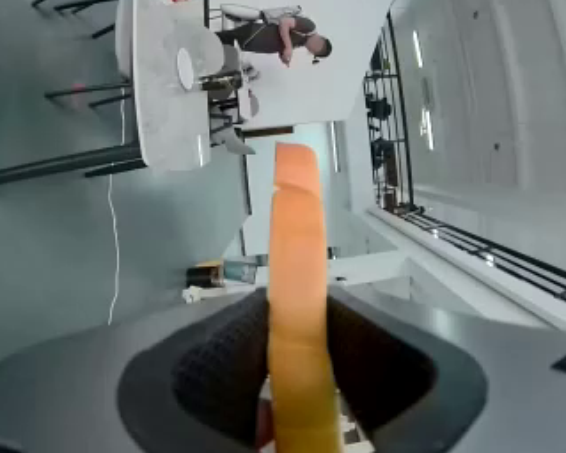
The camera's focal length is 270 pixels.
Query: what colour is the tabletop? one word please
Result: white
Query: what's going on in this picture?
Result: a gripper with dark fingers is by a long orange strip in a big indoor room, seen sideways, with a table, chairs and a person in the background.
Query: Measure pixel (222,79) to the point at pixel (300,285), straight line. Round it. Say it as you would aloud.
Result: One hundred sixteen centimetres
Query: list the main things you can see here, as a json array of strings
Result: ["gripper fingers", "long orange strip", "table", "chairs", "person in a cap", "cable on the floor", "railing"]
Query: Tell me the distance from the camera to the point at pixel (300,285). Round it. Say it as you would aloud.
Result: Eleven centimetres
